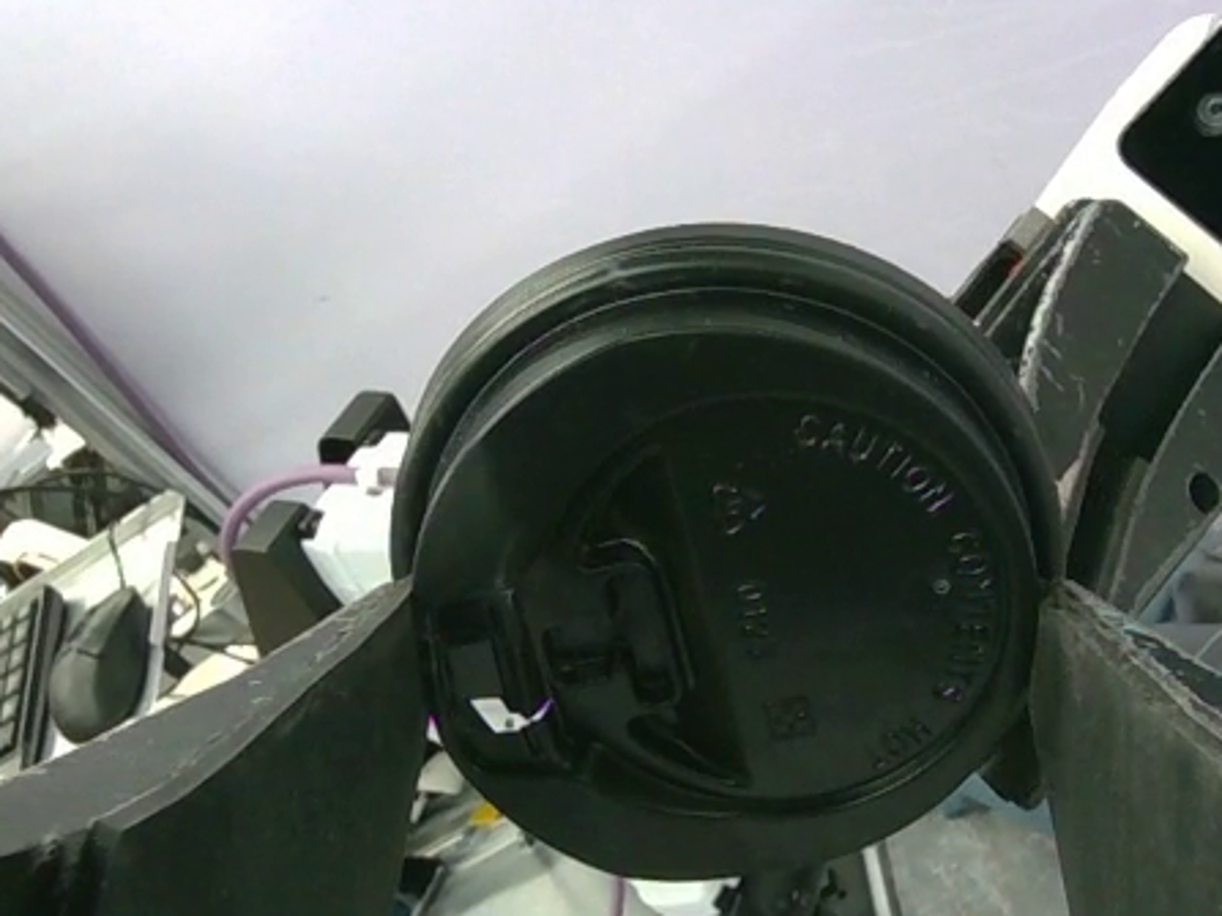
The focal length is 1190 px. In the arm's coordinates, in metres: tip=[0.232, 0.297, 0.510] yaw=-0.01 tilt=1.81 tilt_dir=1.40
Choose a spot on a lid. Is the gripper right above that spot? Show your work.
Lid: at (764, 499)
Going straight down, the gripper lands at: (727, 607)
Gap right in the picture: about 0.012 m
Gap up in the picture: about 0.000 m
Picture right, in the arm's axes = (cos(yaw), sin(yaw)) = (cos(-0.01), sin(-0.01)) = (1.000, -0.010)
Picture up, in the arm's axes = (-sin(yaw), cos(yaw)) = (0.010, 1.000)
Move = gap right * picture right + gap up * picture up = 0.012 * (1.000, -0.010) + 0.000 * (0.010, 1.000) = (0.012, 0.000) m
New position = tip + move = (0.232, 0.297) + (0.012, 0.000) = (0.244, 0.297) m
Length of the move = sqrt(0.012^2 + 0.000^2) = 0.012 m
Lined up (within 0.02 m)? 0.012 < 0.02, so yes
